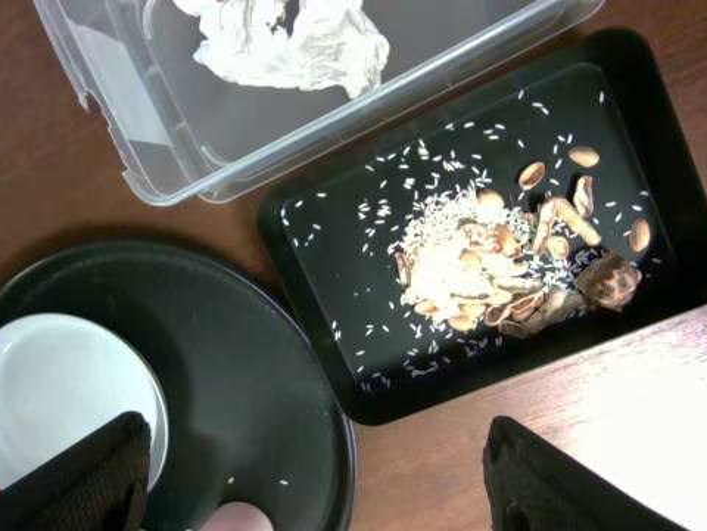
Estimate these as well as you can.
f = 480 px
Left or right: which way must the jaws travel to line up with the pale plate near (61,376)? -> Left for the pale plate.
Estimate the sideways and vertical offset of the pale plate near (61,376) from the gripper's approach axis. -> It's 222 mm to the left and 190 mm down.
